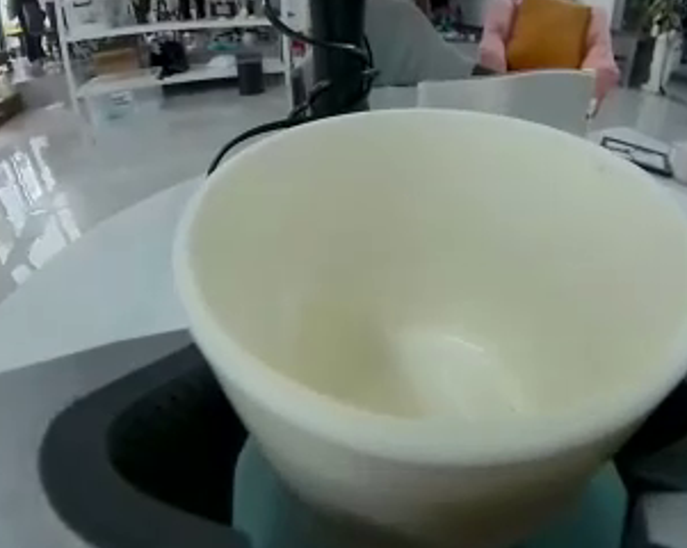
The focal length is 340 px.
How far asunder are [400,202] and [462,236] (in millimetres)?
26

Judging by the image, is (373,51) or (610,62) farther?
(610,62)

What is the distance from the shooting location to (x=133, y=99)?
2.413 meters

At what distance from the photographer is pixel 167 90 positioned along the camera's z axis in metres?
2.738

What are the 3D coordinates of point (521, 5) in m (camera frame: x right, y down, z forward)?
(0.865, -1.317, 1.210)

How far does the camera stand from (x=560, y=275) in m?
0.102

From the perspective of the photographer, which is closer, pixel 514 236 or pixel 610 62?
pixel 514 236

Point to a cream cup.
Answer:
(439, 327)

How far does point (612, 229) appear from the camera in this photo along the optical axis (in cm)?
8.4

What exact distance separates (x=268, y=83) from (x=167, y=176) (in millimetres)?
1612

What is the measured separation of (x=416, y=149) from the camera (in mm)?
106

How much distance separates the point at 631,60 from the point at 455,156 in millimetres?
4857

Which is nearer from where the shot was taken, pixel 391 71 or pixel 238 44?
pixel 391 71

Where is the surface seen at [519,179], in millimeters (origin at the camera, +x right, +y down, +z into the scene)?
(57, -29, 100)

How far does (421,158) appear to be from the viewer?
4.24 inches

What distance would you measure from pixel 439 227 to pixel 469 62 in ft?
2.794

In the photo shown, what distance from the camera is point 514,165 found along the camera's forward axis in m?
0.099

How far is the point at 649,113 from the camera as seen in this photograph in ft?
7.314
